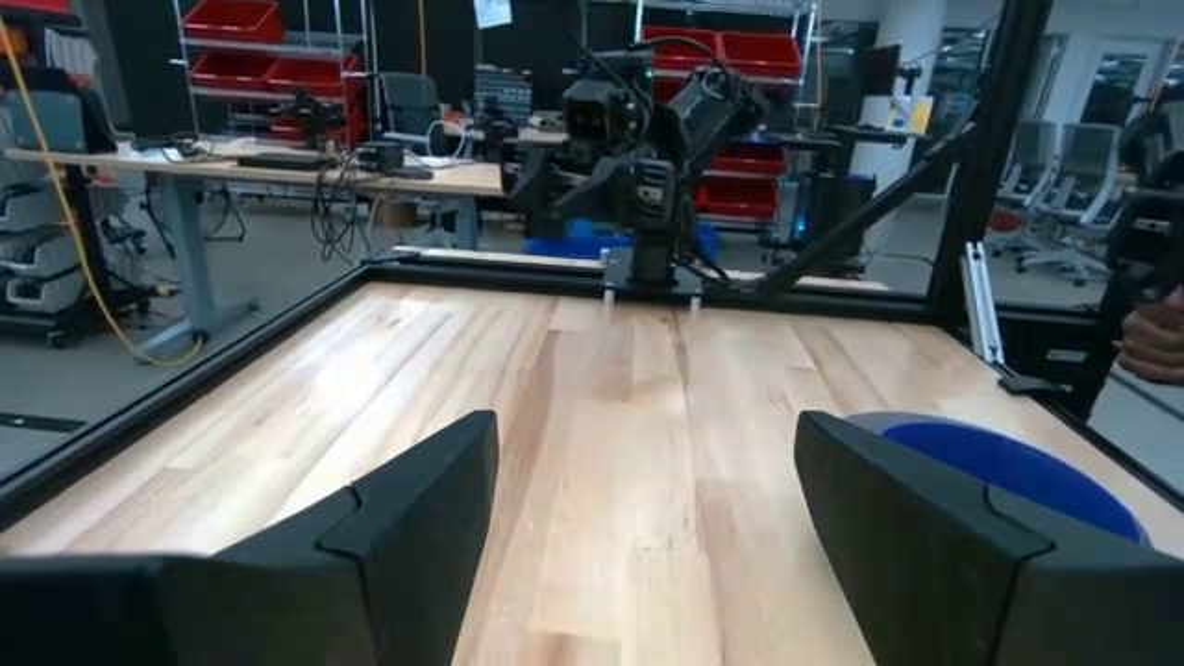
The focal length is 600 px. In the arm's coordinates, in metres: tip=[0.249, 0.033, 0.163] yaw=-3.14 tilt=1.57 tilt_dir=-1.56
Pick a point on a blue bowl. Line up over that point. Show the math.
Blue bowl: at (1009, 461)
Spot straight below the gripper: below the picture
Offset right in the picture: about 0.239 m
Offset up in the picture: about 0.213 m
Picture right, in the arm's axes = (cos(yaw), sin(yaw)) = (cos(-3.14), sin(-3.14)) = (-1.000, -0.002)
Picture up, in the arm's axes = (-sin(yaw), cos(yaw)) = (0.002, -1.000)
Move = offset right * picture right + offset up * picture up = 0.239 * (-1.000, -0.002) + 0.213 * (0.002, -1.000) = (-0.239, -0.213) m
New position = tip + move = (0.249, 0.033) + (-0.239, -0.213) = (0.010, -0.180) m
Length of the move = sqrt((-0.239)^2 + (-0.213)^2) = 0.320 m
Lined up to begin with (within 0.02 m)? 0.320 >= 0.02, so no
